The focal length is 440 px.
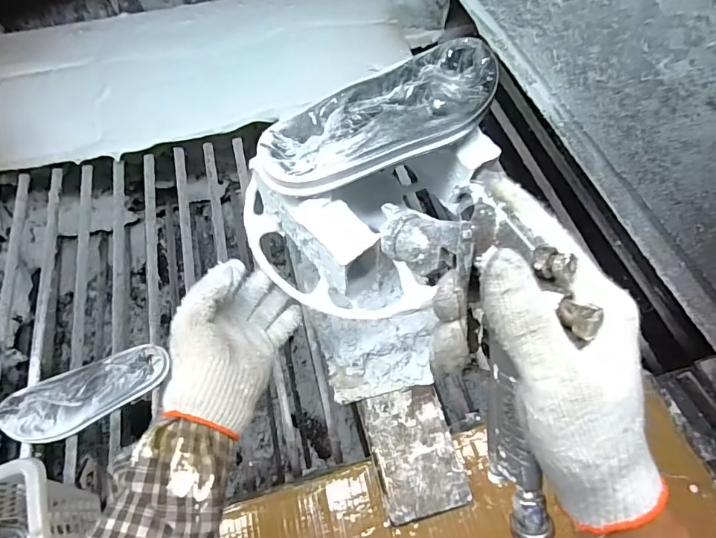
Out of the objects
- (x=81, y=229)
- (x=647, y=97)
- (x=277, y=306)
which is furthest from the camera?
(x=81, y=229)

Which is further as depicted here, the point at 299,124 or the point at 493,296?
the point at 299,124

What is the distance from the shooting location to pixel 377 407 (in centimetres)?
60.3

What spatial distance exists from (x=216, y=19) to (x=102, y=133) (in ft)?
1.328

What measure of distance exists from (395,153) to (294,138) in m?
0.089

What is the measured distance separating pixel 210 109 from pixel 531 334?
96.4 cm

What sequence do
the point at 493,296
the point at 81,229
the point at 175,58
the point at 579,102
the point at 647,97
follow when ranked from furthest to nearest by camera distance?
the point at 175,58 > the point at 81,229 > the point at 579,102 > the point at 647,97 > the point at 493,296

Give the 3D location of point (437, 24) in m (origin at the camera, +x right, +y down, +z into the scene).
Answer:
(0.193, -0.594, 1.062)

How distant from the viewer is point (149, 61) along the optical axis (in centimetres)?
101.2

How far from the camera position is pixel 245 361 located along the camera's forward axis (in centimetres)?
38.5

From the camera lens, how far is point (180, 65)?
1.011m

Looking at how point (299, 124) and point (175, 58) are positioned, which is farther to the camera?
point (175, 58)

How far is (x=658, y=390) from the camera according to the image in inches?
24.54

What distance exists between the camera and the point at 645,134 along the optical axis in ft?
1.894

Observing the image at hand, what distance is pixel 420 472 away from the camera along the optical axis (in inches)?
22.11

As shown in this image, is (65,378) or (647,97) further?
(65,378)

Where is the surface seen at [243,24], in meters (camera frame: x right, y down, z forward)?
(-0.282, -0.597, 1.067)

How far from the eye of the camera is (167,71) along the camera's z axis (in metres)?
1.004

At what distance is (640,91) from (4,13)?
1.786 m

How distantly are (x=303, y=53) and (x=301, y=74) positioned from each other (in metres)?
0.062

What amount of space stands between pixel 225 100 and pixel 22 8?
0.984m

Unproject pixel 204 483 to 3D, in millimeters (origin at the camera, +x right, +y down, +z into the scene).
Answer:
(-114, 159, 323)

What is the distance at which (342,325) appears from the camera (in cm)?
62.9
